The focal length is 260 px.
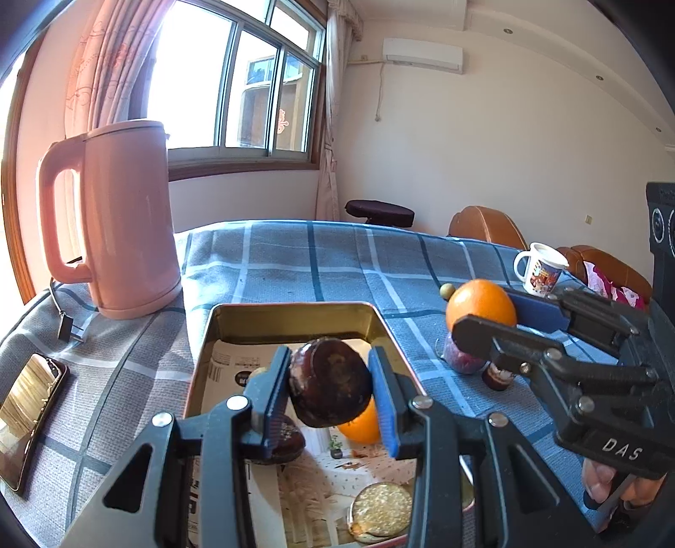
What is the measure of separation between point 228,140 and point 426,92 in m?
1.926

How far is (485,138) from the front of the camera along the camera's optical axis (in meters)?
1.822

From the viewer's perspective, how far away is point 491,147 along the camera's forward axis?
1.836 m

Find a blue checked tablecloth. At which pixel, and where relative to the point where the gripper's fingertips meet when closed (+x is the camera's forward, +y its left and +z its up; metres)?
(329, 261), offset (0.268, 0.000, 0.076)

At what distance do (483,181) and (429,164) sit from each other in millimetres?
567

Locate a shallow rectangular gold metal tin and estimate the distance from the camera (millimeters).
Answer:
(295,314), 238 millimeters

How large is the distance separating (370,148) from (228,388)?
2.622 m

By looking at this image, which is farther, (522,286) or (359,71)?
(359,71)

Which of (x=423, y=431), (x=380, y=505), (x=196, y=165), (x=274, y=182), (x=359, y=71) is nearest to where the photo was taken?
(x=423, y=431)

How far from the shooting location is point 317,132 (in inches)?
80.83

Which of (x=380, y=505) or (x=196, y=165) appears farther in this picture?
(x=196, y=165)

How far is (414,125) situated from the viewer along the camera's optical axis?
80.47 inches

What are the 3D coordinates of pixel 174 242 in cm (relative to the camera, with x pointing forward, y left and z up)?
(29.9, 21.0, 6.2)

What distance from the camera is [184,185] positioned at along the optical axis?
3.290ft

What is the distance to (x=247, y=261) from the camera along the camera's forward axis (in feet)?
1.220

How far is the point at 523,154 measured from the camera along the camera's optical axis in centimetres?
171.5

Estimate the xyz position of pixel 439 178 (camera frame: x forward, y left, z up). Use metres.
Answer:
(2.184, -1.066, 1.065)

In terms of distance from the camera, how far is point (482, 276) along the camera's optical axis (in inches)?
18.00

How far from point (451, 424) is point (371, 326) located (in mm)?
181
